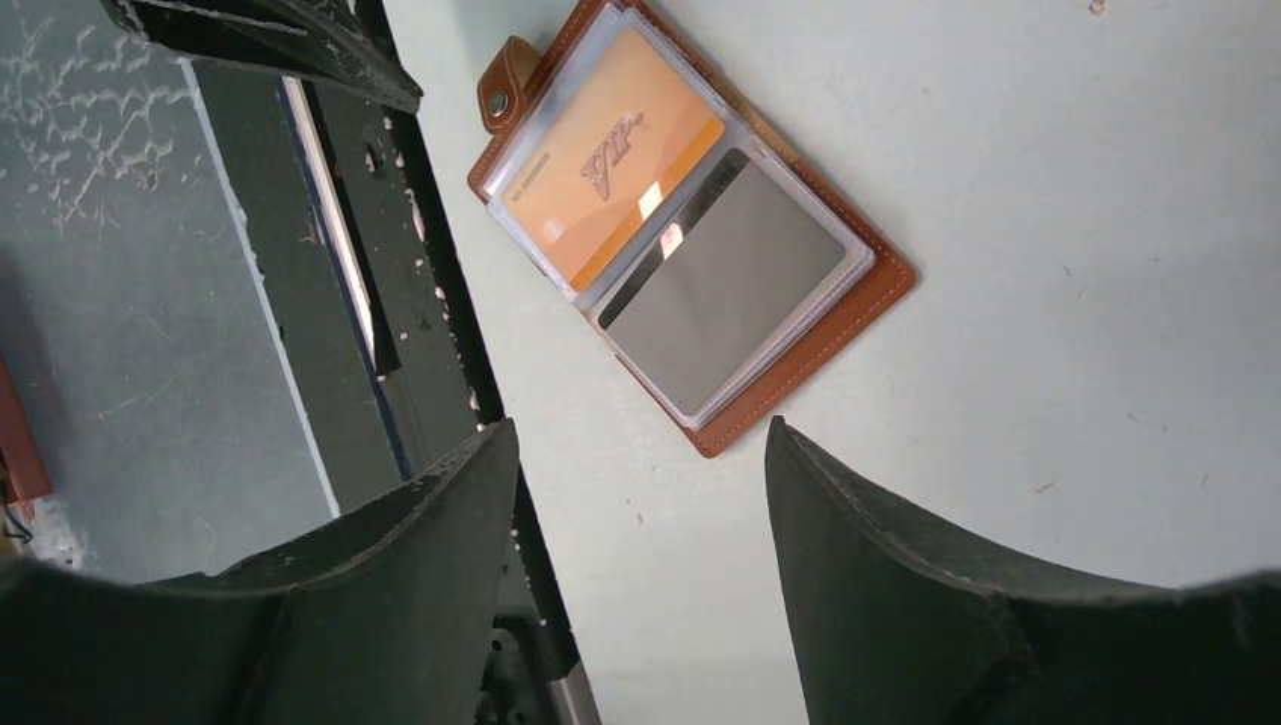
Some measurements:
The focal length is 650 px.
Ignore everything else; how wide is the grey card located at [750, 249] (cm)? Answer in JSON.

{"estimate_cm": 5.3}

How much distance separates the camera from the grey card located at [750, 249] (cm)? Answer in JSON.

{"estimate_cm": 22.5}

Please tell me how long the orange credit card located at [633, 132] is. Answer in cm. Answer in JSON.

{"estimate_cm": 8.4}

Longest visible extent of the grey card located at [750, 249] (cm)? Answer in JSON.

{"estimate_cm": 8.5}

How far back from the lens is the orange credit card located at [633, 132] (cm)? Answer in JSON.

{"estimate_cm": 23.5}

